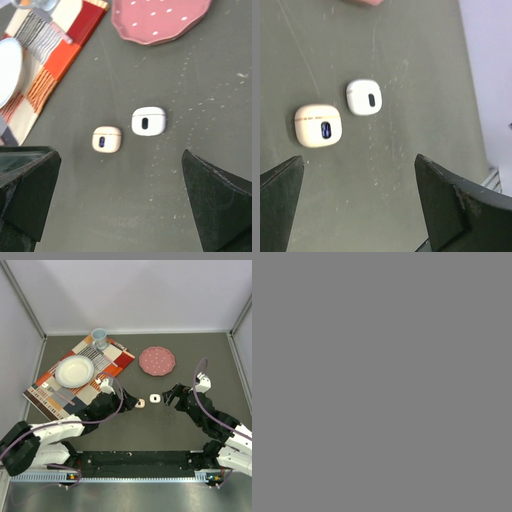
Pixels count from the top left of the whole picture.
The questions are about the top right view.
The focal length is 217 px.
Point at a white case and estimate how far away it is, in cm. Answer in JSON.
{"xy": [364, 97], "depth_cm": 27.2}
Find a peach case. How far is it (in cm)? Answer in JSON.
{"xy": [318, 125], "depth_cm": 22.1}
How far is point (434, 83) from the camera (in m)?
0.45
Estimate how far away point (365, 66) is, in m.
0.31
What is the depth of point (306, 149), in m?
0.24
